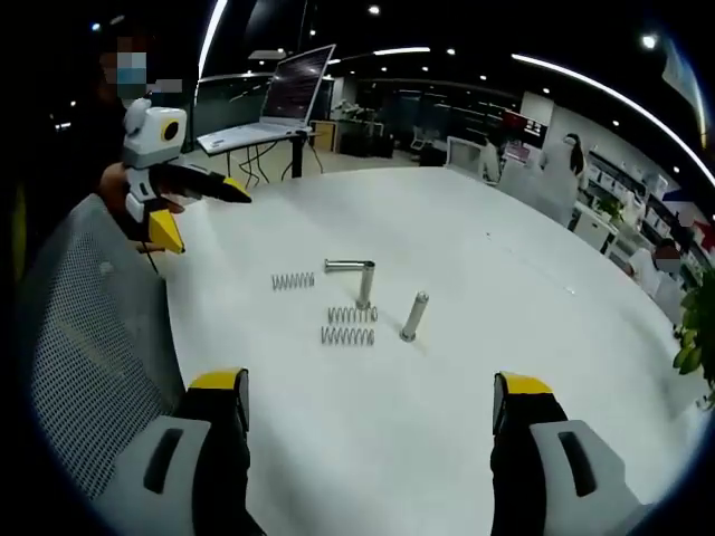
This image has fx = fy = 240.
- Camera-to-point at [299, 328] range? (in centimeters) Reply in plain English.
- Depth: 23.3 centimeters.
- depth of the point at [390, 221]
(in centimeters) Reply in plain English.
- It's roughly 45.9 centimeters from the lens.
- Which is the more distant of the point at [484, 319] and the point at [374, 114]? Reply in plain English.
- My answer is the point at [374, 114].
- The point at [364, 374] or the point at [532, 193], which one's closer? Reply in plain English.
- Should be the point at [364, 374].
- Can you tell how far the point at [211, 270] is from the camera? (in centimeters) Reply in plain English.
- That's 28.1 centimeters.
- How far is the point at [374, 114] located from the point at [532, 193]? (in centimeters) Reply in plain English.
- 439.2 centimeters
